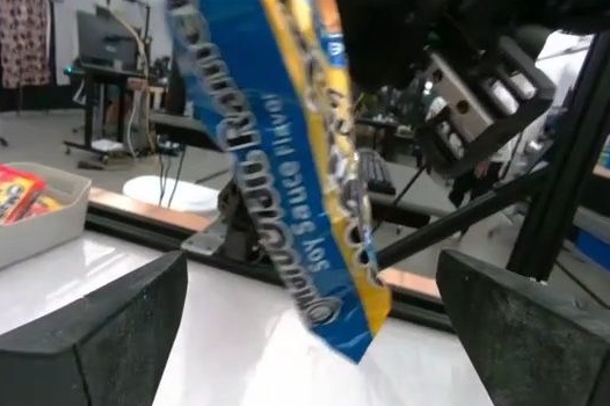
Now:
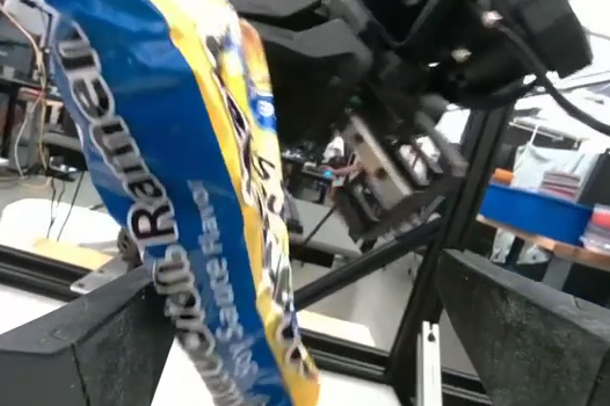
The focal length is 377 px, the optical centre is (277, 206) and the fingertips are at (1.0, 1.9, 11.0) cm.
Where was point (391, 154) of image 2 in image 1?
[474, 87]
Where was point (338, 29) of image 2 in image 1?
out of view
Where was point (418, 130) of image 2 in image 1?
[501, 56]
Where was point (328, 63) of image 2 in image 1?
[405, 1]
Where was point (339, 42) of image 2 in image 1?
out of view
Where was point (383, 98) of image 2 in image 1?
[462, 28]
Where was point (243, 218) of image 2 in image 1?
[307, 123]
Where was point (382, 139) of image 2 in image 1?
[463, 73]
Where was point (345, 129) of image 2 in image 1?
[426, 69]
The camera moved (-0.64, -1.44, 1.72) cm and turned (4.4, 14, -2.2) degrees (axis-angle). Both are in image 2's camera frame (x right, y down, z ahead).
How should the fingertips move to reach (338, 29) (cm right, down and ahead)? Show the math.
In image 1: out of view, so can't triangulate
Depth by eye ≈ 16.3 cm
Right of the camera = (x − centre x) × depth / focal length = (338 − 277) × 16.3 / 377 = 2.6 cm
Down from the camera = (y − centre y) × depth / focal length = (29 − 206) × 16.3 / 377 = -7.7 cm
Offset = (right, down, depth) − fingertips = (2.6, -7.7, 16.3) − (1.0, 1.9, 11.0) = (1.6, -9.6, 5.3) cm
Between the fingers? no
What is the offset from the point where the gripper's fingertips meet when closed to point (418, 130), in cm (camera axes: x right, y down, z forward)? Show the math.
In image 1: (501, 56)
Lens distortion: small
Without the rotation = (501, 56) rotated by (-4.4, -14, 2.2) degrees = (391, 108)
Disparity in x = 391 − 418 = -27 px
Pixels from centre = 391 − 277 = 114 px
Depth = (focal length × move right − pixels from centre × move ahead) / disparity = (377 × (-0.64) − 114 × 1.72) / (-27) = (-241.28 − 196.08) / (-27) = -437.36 / (-27) = 16.2 cm
Right of the camera = (x − centre x) × depth / focal length = (418 − 277) × 16.2 / 377 = 6.1 cm
Down from the camera = (y − centre y) × depth / focal length = (130 − 206) × 16.2 / 377 = -3.3 cm
Offset = (right, down, depth) − fingertips = (6.1, -3.3, 16.2) − (1.0, 1.9, 11.0) = (5.1, -5.2, 5.2) cm
Between the fingers? no
